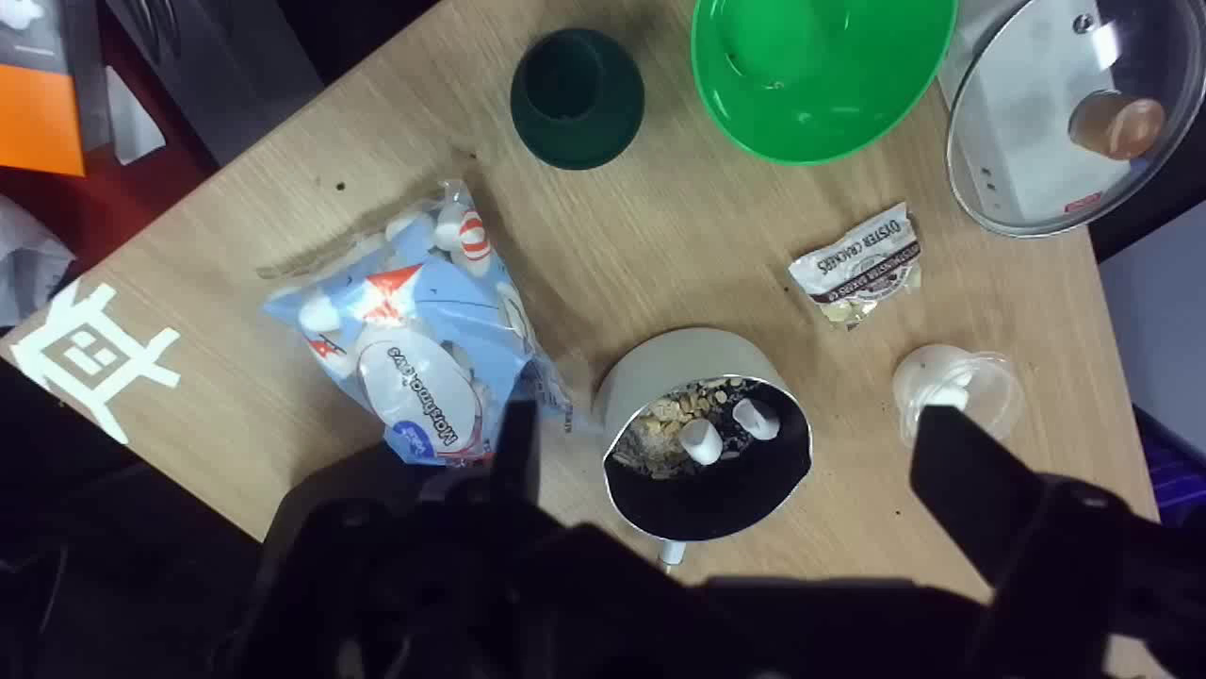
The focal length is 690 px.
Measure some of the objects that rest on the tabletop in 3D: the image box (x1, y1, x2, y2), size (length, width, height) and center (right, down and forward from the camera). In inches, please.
- dark green cup: [511, 28, 644, 170], [3.0, 2.8, 2.6], [-0.7, -5.9, 16.8] in

